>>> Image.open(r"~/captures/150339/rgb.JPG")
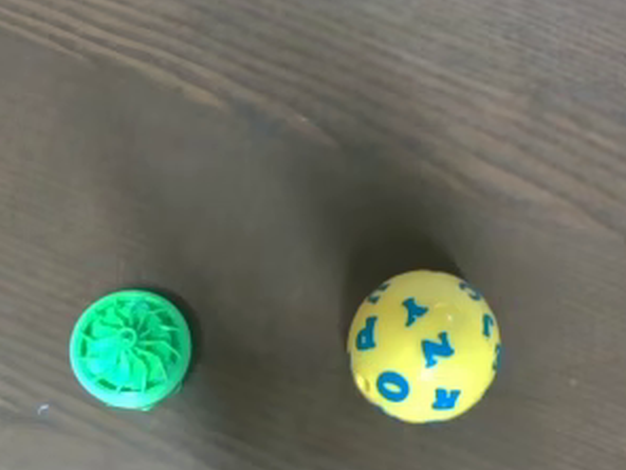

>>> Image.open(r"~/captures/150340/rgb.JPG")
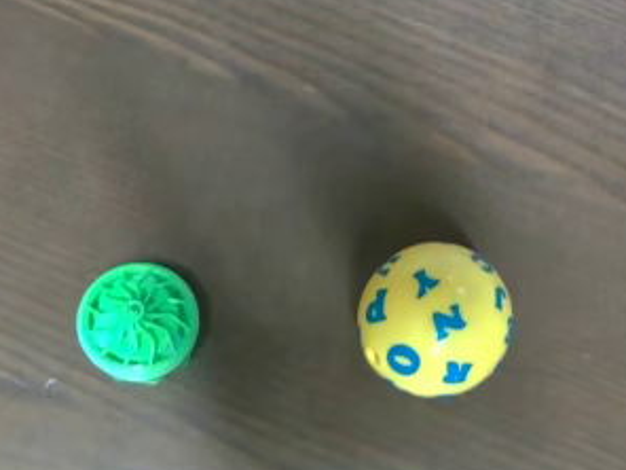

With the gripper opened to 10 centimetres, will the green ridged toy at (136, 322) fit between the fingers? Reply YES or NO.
YES
